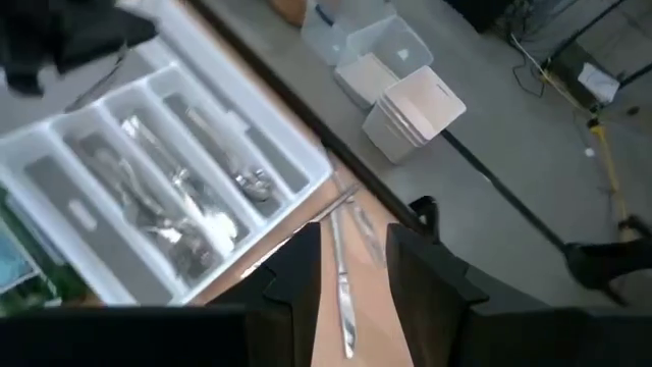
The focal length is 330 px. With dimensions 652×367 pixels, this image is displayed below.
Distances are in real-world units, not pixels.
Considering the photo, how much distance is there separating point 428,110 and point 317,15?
0.719m

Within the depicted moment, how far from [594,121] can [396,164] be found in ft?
6.666

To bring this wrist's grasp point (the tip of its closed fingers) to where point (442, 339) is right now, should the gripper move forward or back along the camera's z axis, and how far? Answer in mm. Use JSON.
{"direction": "back", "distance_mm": 41}

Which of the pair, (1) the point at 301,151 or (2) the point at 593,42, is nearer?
(1) the point at 301,151

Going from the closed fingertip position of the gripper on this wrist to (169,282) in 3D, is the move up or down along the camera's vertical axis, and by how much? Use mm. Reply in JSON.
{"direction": "down", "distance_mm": 102}

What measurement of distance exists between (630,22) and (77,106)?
368.1 centimetres

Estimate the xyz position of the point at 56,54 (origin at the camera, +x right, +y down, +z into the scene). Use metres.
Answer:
(-0.203, -0.096, 0.246)

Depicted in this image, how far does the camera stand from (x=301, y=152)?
50.3cm

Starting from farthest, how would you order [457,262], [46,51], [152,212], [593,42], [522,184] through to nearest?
[593,42] → [522,184] → [152,212] → [46,51] → [457,262]

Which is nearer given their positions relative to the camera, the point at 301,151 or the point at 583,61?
the point at 301,151

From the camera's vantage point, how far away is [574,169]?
225.6 centimetres

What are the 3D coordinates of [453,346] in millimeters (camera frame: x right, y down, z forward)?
(25, 32, 63)

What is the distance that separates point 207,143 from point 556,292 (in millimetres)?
1963

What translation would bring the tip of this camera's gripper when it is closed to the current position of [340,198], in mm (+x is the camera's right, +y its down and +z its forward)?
(12, 6, 413)

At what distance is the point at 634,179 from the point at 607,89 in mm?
752

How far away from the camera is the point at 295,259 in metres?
0.075

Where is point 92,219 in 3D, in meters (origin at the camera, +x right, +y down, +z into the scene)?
(-0.283, 0.045, 0.395)

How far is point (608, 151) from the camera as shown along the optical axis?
249.4cm

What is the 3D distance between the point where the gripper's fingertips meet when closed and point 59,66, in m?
0.282

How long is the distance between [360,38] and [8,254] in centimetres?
155.7

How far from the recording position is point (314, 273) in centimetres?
7.7

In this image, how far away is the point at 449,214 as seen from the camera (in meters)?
1.684

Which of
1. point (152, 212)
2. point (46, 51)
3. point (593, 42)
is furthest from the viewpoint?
point (593, 42)

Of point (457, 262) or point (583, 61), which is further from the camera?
point (583, 61)

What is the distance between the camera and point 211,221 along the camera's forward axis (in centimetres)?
42.8

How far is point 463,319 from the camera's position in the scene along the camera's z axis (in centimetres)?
6.0

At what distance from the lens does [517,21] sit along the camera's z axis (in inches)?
100.73
